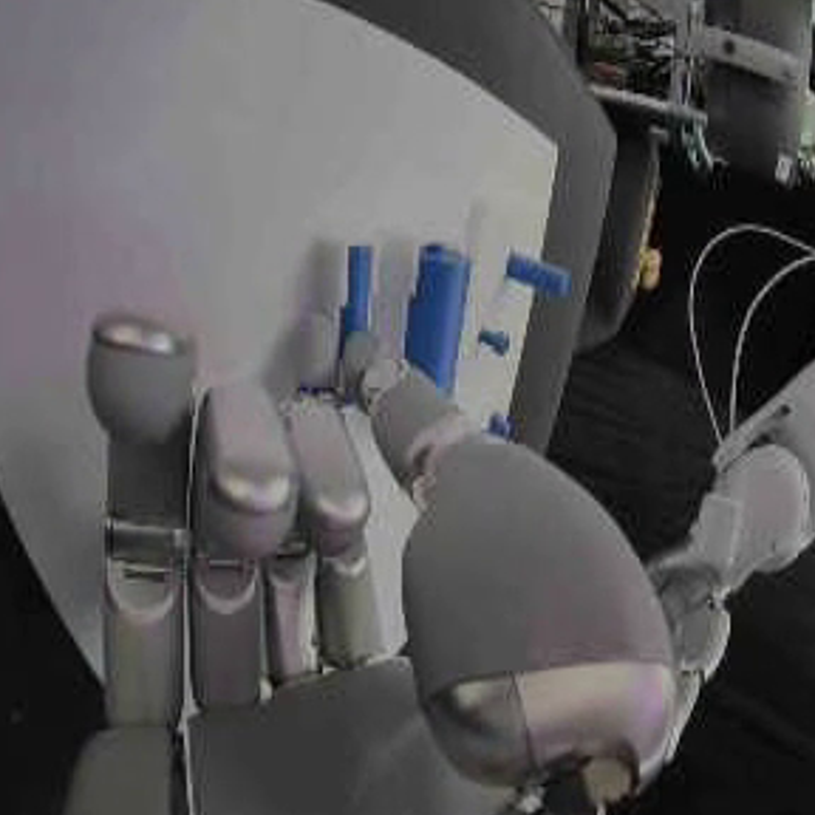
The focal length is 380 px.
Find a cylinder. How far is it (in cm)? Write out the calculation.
Position in the image: (437, 307)
Opposite edges: (408, 313), (464, 321)
Apparent span = sqrt((464 - 408)^2 + (321 - 313)^2) = 57 px
Physical span: about 2.5 cm
Distance = focal length * physical span / apparent span = 380 * 2.5 / 57 = 16.7 cm
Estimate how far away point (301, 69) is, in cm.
9.6
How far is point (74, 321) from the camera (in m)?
0.073
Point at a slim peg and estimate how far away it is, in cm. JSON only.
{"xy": [357, 281], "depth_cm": 12.7}
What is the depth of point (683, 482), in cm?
162.4
